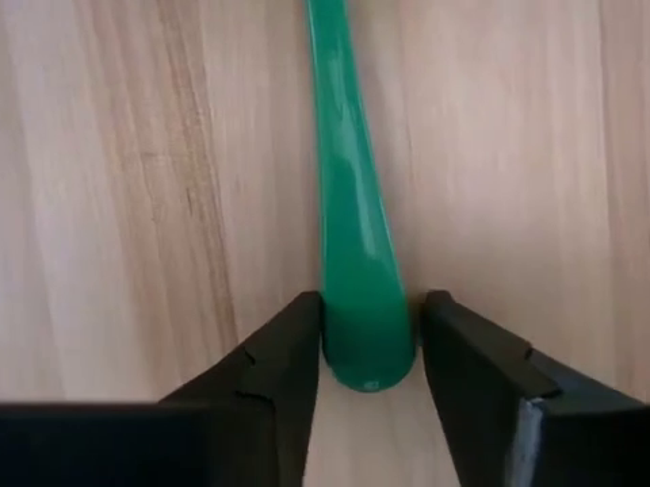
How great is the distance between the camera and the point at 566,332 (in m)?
0.105

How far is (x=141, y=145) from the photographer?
10.2 cm

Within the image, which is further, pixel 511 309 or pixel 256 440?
pixel 511 309

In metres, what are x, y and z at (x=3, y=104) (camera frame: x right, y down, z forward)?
(-0.074, -0.032, 0.102)

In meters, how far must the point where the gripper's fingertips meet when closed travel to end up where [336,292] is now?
0.016

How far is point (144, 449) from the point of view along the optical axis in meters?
0.035

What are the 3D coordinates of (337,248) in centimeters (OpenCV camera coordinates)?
(0.3, 0.1, 9.8)

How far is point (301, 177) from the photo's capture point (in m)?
0.102

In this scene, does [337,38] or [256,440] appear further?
[337,38]

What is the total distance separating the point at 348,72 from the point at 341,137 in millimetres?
14

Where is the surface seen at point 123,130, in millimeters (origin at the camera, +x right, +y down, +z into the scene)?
(-46, -26, 102)

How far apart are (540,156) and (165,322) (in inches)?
3.79

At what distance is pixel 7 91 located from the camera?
102mm

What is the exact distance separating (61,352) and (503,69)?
0.123 meters

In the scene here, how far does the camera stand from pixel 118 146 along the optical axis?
0.103 metres

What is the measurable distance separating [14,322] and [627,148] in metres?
0.151

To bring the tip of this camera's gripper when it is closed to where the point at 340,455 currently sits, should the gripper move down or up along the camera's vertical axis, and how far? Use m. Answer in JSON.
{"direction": "down", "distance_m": 0.033}

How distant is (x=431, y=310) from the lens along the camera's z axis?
0.097 metres

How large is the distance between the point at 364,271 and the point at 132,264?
5.5cm

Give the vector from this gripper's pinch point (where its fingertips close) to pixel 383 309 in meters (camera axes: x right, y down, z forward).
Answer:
(0.001, -0.004, -0.011)

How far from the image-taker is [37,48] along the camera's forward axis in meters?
0.101

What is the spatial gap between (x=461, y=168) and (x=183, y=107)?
2.57 inches

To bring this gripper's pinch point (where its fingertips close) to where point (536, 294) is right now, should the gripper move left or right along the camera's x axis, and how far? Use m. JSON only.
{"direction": "right", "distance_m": 0.039}

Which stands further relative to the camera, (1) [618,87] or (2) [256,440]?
(1) [618,87]

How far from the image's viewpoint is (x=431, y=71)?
0.100 meters
